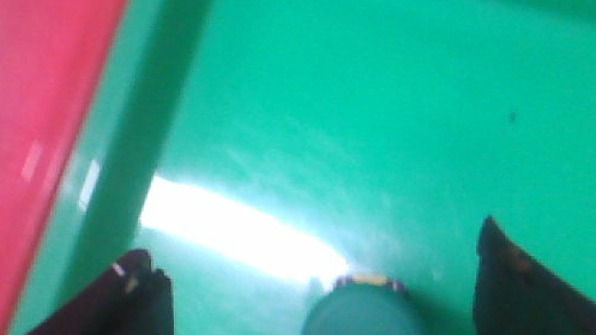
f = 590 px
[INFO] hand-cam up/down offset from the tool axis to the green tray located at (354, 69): 0.3 centimetres up
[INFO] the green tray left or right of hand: right
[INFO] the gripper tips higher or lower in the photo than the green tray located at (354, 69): lower
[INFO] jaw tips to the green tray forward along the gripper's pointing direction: 15.6 centimetres
